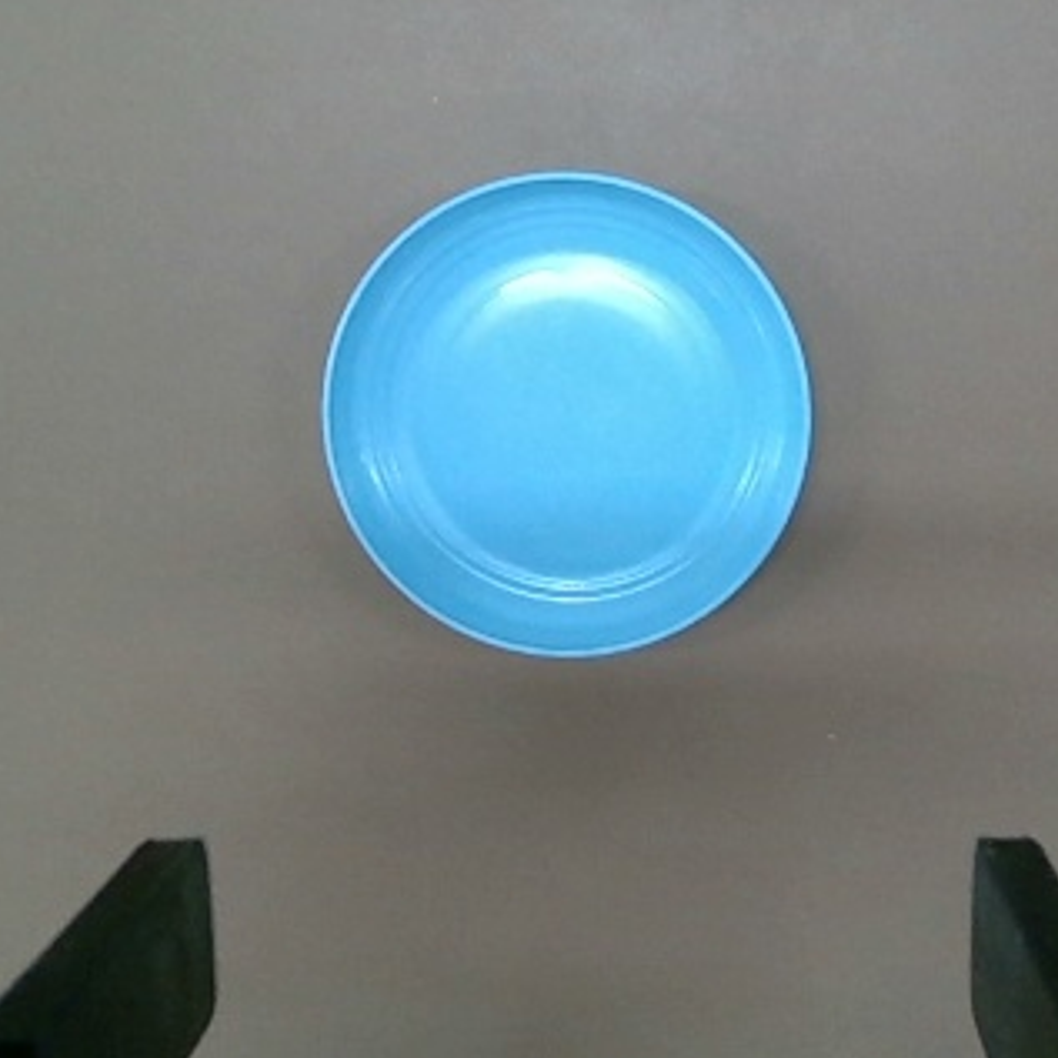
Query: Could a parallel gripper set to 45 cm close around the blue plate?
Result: yes
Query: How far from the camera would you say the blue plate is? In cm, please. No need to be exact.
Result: 54
